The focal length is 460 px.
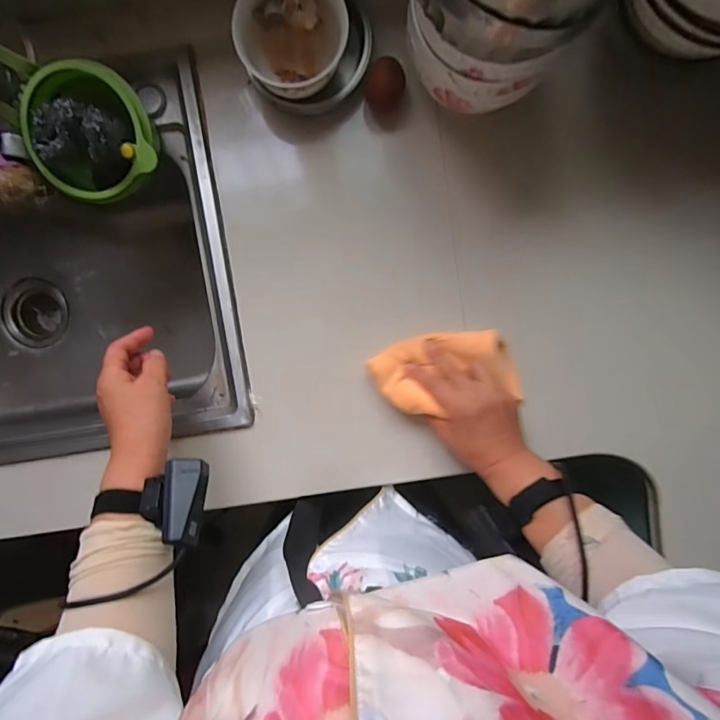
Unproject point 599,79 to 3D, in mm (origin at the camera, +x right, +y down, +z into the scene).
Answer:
(257, -296, 554)

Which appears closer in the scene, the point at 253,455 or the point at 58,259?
the point at 253,455

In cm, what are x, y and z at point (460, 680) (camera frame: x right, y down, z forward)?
(4.4, 14.0, 18.6)

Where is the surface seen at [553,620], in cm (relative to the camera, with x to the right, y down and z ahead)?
(10.3, 14.0, 23.5)

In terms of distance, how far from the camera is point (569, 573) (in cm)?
37.7

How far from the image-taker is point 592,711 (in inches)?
7.76

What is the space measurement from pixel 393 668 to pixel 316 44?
56.1cm

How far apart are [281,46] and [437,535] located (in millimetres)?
556

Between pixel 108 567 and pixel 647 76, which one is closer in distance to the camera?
pixel 108 567

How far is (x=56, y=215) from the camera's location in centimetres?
71.6

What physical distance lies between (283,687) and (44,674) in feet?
0.568

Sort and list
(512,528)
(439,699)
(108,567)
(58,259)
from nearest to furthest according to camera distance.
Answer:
1. (439,699)
2. (108,567)
3. (512,528)
4. (58,259)

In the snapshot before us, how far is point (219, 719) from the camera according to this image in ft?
0.670

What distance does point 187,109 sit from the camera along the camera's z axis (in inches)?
21.44

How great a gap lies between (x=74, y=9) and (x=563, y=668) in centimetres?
74.5

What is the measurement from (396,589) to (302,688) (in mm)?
106

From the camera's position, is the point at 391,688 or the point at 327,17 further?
the point at 327,17

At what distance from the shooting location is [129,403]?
1.316 ft

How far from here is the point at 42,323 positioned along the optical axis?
775mm

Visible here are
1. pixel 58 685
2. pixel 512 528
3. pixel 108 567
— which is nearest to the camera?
pixel 58 685

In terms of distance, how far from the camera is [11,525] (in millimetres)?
693

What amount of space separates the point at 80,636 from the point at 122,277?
1.905ft

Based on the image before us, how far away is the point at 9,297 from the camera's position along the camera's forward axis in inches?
28.71
